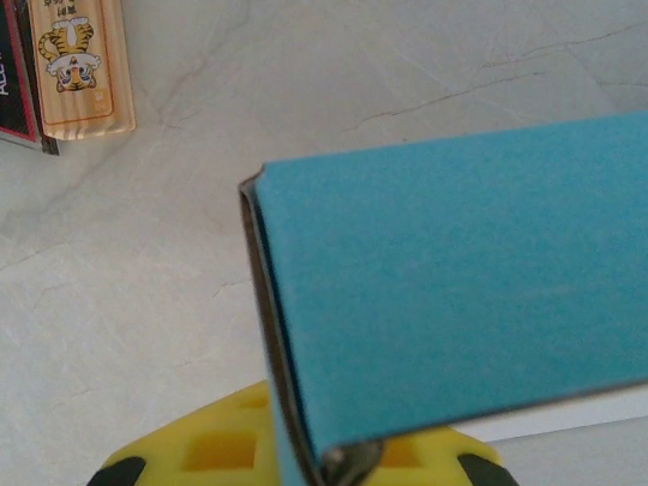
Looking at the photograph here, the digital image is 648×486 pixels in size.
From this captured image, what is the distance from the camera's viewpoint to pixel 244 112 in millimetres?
171

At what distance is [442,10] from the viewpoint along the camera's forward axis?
16.8cm

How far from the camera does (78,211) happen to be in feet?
0.570

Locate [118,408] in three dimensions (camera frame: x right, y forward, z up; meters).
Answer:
(-0.078, 0.176, -0.063)

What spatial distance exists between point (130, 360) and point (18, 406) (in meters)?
0.049

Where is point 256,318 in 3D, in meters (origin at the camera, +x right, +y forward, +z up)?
(-0.025, 0.173, -0.028)

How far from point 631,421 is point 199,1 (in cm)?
21.6

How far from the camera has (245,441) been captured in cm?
7.1

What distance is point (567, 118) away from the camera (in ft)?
0.553

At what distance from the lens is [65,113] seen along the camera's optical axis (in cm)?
15.8

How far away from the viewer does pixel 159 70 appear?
0.171 metres

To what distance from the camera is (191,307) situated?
6.84 inches

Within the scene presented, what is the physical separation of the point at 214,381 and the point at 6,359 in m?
0.083

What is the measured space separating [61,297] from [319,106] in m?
0.122

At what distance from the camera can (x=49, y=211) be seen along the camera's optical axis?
0.174m

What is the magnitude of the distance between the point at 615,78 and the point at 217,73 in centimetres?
14.1

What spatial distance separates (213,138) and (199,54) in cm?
3.2

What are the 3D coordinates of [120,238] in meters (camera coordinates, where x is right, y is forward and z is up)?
(-0.077, 0.174, 0.002)
